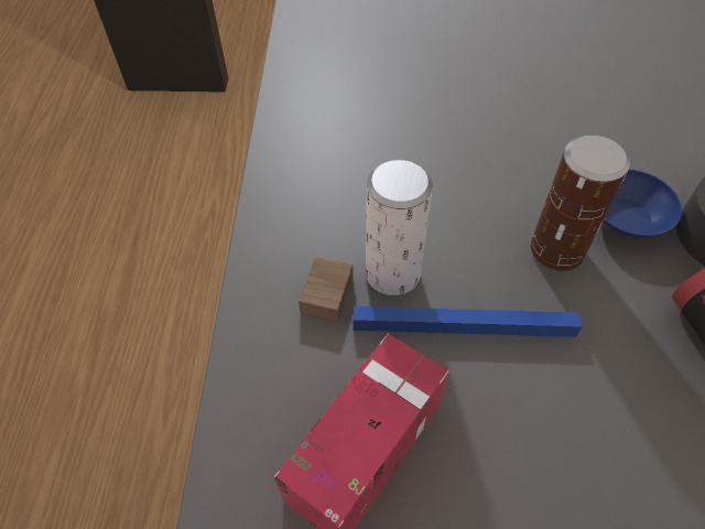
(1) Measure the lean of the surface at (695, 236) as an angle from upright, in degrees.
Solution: 0
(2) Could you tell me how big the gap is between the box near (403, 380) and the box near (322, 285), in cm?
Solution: 6.3
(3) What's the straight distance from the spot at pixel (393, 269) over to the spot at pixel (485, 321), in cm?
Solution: 9.4
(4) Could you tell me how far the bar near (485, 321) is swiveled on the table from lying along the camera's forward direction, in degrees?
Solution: 87
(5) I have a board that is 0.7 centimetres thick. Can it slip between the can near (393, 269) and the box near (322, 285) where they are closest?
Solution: Yes
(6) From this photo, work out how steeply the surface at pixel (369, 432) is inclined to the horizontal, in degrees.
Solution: 0
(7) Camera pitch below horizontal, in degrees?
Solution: 54
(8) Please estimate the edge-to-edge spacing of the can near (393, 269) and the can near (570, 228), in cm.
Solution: 11.4
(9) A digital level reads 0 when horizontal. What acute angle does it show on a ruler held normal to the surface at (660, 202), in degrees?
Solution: 41
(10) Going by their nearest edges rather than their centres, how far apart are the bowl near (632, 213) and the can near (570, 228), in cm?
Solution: 1.9
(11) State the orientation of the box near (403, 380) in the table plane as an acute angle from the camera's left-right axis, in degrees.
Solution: 54
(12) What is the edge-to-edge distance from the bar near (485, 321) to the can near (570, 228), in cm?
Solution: 5.6
